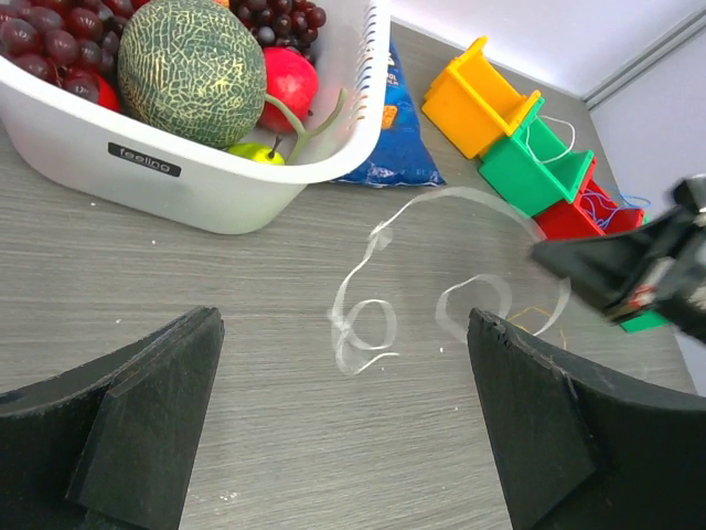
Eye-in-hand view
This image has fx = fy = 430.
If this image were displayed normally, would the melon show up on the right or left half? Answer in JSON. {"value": "left"}
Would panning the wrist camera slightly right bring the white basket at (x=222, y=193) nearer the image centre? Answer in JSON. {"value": "no"}
